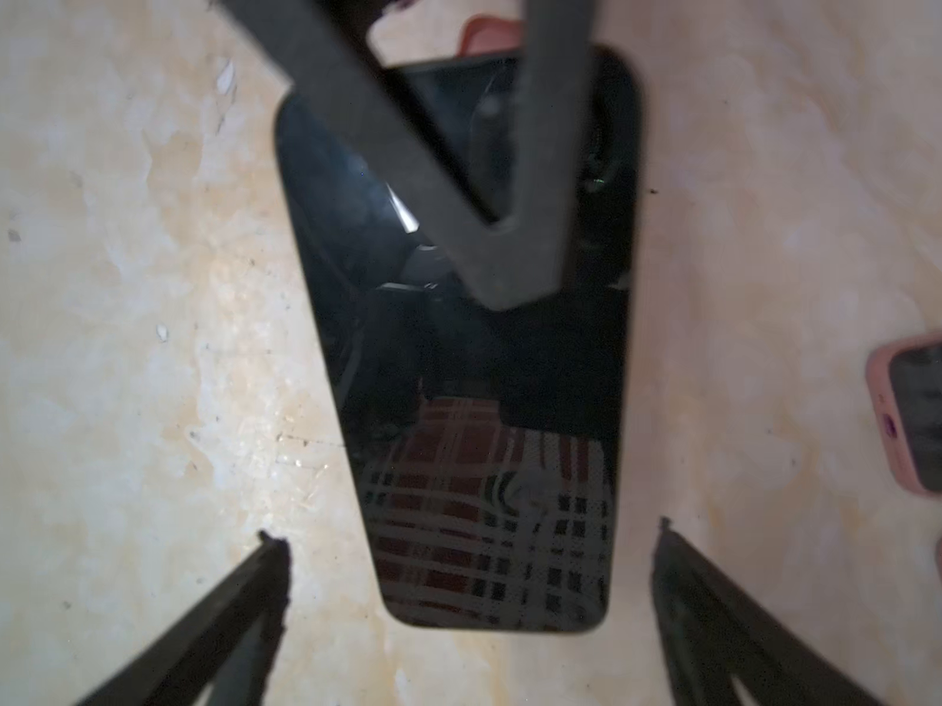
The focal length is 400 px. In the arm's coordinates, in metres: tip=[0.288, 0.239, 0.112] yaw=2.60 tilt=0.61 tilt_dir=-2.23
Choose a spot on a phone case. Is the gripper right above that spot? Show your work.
Phone case: pixel (895, 439)
Going straight down, the gripper lands at: (459, 539)
Offset right in the picture ~ 0.226 m
Offset up in the picture ~ 0.018 m
Picture right, in the arm's axes = (cos(yaw), sin(yaw)) = (cos(2.60), sin(2.60)) = (-0.857, 0.516)
Picture up, in the arm's axes = (-sin(yaw), cos(yaw)) = (-0.516, -0.857)
Move = offset right * picture right + offset up * picture up = 0.226 * (-0.857, 0.516) + 0.018 * (-0.516, -0.857) = (-0.203, 0.101) m
Goal = tip + move = (0.288, 0.239) + (-0.203, 0.101) = (0.085, 0.340) m
Length of the move = sqrt((-0.203)**2 + 0.101**2) = 0.227 m
Lined up (within 0.02 m)? 0.227 >= 0.02, so no
